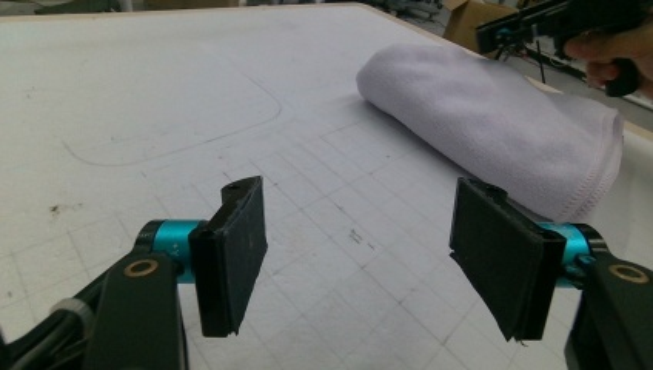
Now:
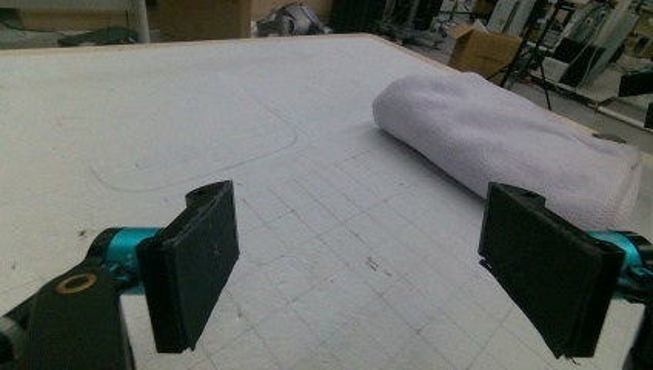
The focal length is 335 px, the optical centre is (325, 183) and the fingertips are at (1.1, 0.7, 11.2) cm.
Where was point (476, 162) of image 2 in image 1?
[460, 136]
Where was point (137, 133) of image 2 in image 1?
[113, 105]
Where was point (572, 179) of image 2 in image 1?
[555, 150]
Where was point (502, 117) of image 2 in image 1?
[488, 88]
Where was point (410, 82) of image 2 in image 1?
[394, 52]
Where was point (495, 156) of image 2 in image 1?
[479, 129]
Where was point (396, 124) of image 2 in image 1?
[380, 97]
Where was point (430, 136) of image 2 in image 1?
[414, 110]
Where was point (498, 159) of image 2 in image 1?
[482, 132]
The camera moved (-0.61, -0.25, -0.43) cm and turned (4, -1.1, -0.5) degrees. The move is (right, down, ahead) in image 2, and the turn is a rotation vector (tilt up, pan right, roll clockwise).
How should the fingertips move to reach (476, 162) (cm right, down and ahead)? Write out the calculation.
In image 1: (460, 136)
Lens distortion: small
With the camera's turn undone = (460, 136) rotated by (-4, 1.1, 0.5) degrees = (467, 161)
Parallax in x = 467 − 476 = -9 px, too small to triangulate
Estimated depth ≈ 23.5 cm
Right of the camera = (x − centre x) × depth ÷ focal length = (476 − 325) × 23.5 ÷ 335 = 10.6 cm
Down from the camera = (y − centre y) × depth ÷ focal length = (162 − 183) × 23.5 ÷ 335 = -1.5 cm
Offset = (right, down, depth) − fingertips = (10.6, -1.5, 23.5) − (1.1, 0.7, 11.2) = (9.5, -2.2, 12.3) cm
Would the fingertips close on that exact spot? no
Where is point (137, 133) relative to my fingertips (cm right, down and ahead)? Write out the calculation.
In image 1: (113, 105)
Lens distortion: small
With the camera's turn undone = (113, 105) rotated by (-4, 1.1, 0.5) degrees = (125, 128)
Parallax in x = 125 − 137 = -12 px
Pixels from centre = 125 − 325 = -200 px
Depth = (focal length × move right − pixels from centre × move ahead) ÷ parallax = (335 × (-0.61) − (-200) × (-0.43)) ÷ (-12) = (-204.35 − 86) ÷ (-12) = -290.35 ÷ (-12) = 24.2 cm
Right of the camera = (x − centre x) × depth ÷ focal length = (137 − 325) × 24.2 ÷ 335 = -13.6 cm
Down from the camera = (y − centre y) × depth ÷ focal length = (133 − 183) × 24.2 ÷ 335 = -3.6 cm
Offset = (right, down, depth) − fingertips = (-13.6, -3.6, 24.2) − (1.1, 0.7, 11.2) = (-14.7, -4.3, 13.0) cm
Would the fingertips close on that exact spot? no
